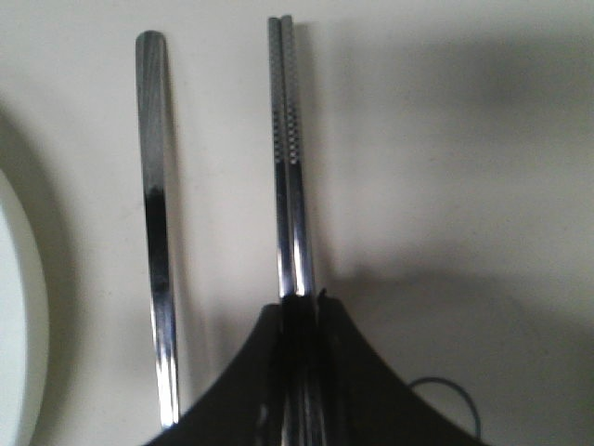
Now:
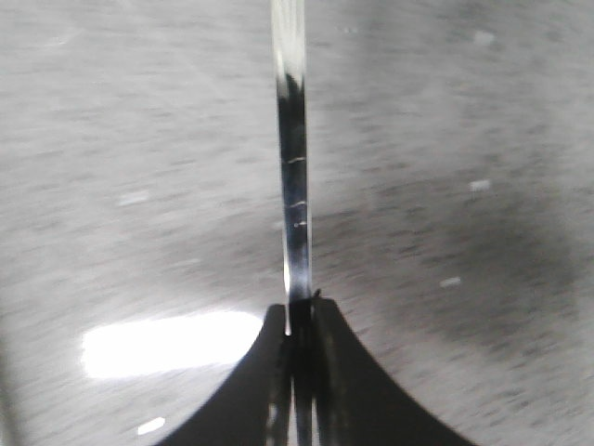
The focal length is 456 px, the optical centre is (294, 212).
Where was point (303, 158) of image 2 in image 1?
moved
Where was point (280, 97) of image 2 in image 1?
moved
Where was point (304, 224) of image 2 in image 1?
moved
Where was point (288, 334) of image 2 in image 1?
on the gripper
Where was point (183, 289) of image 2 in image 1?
out of view
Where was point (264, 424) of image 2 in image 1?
on the gripper
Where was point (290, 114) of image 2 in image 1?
moved
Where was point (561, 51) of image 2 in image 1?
out of view
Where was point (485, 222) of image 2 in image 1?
out of view
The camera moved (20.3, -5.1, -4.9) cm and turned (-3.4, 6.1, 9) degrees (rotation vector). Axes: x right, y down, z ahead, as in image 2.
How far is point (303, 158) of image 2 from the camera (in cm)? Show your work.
In image 1: it moved, so can't triangulate
Depth: about 9.6 cm
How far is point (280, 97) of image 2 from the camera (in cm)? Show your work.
In image 1: it moved, so can't triangulate
Depth: about 8.7 cm
